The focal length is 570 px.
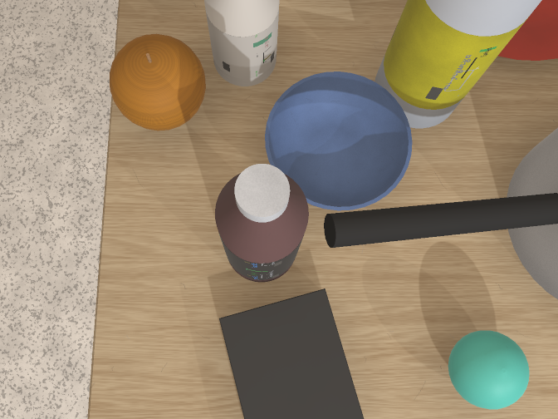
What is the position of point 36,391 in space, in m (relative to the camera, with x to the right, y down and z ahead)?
(-0.557, 0.420, 1.304)

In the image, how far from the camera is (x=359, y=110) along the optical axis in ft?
1.60

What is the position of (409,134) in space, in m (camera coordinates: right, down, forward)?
(0.106, -0.061, 0.460)

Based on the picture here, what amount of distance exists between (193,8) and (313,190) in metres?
0.21

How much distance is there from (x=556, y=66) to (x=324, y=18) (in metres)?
0.22

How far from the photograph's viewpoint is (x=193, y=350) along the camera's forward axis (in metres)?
0.45

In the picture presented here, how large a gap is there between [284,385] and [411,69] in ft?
0.83

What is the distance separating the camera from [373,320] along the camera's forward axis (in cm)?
45.7

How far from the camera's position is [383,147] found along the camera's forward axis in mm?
482

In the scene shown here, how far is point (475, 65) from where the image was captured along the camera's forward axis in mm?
391

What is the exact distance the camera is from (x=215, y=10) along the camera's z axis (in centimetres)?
40.9

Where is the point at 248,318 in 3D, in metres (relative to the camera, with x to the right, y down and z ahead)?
(-0.023, 0.083, 0.433)

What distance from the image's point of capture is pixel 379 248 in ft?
1.55

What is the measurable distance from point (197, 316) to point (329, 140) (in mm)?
184

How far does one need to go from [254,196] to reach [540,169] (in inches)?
9.64

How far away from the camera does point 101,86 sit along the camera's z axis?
58.86 inches

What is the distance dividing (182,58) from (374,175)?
182mm

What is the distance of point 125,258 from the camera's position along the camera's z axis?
46.3cm
